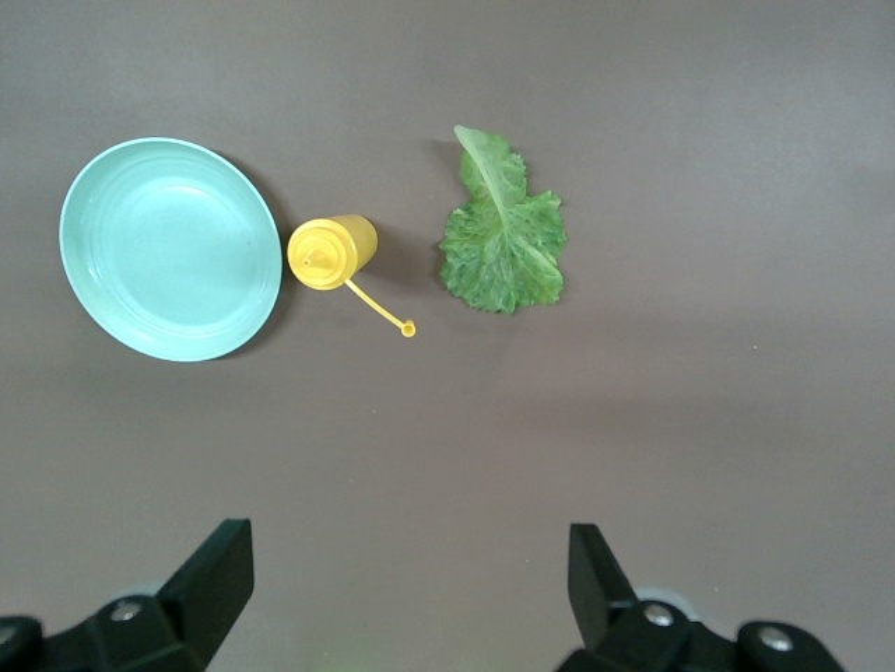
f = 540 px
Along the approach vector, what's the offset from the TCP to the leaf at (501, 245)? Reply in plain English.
The leaf at (501, 245) lies ahead of the gripper tips, along the gripper axis, by 33.3 centimetres.

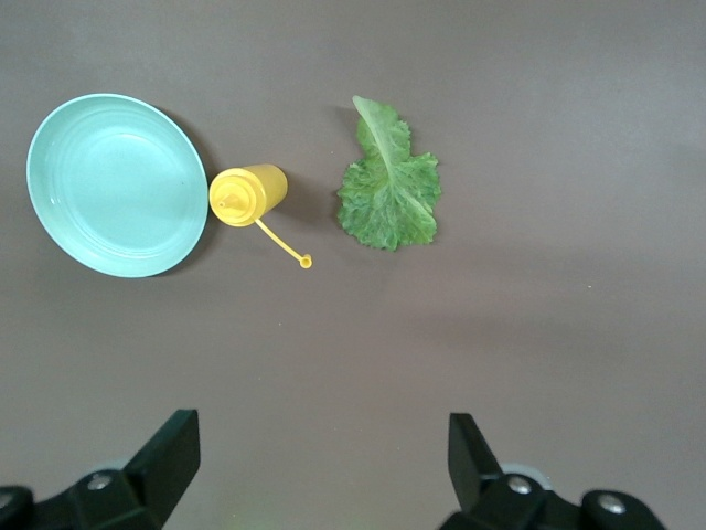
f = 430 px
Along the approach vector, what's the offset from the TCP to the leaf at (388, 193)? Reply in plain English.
The leaf at (388, 193) lies ahead of the gripper tips, along the gripper axis, by 31.8 centimetres.

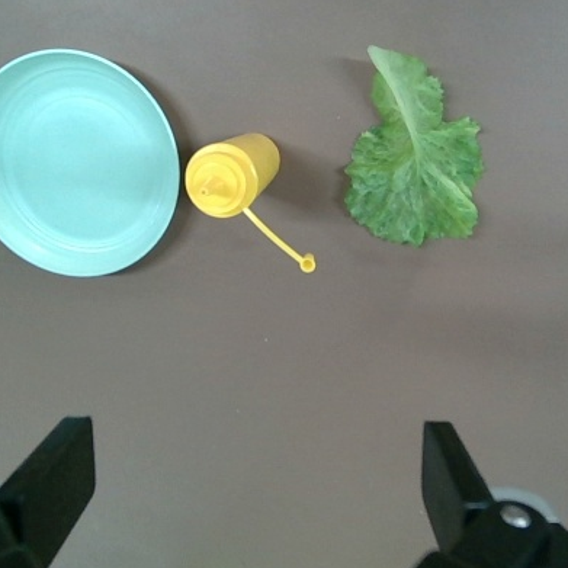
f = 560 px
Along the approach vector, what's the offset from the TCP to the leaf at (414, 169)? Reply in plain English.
The leaf at (414, 169) lies ahead of the gripper tips, along the gripper axis, by 30.9 centimetres.

